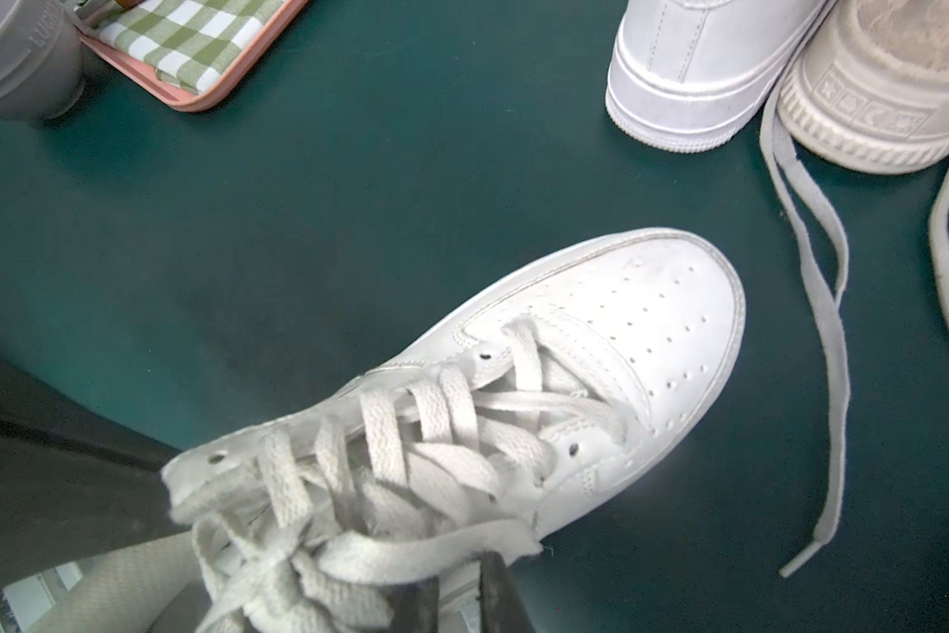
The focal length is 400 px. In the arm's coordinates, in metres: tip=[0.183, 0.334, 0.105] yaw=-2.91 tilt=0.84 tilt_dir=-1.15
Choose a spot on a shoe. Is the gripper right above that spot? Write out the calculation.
Shoe: at (492, 434)
Where the gripper would land: (445, 583)
Error right in the image ≈ 0.012 m
Error up in the image ≈ 0.033 m
Image right, in the arm's axes = (cos(yaw), sin(yaw)) = (cos(-2.91), sin(-2.91)) = (-0.973, -0.230)
Image up, in the arm's axes = (-sin(yaw), cos(yaw)) = (0.230, -0.973)
Move = error right × image right + error up × image up = 0.012 × (-0.973, -0.230) + 0.033 × (0.230, -0.973) = (-0.004, -0.035) m
Goal = tip + move = (0.183, 0.334) + (-0.004, -0.035) = (0.179, 0.299) m
Distance to move = √((-0.004)² + (-0.035)²) = 0.035 m
Lined up (within 0.02 m)? 0.035 ≥ 0.02, so no
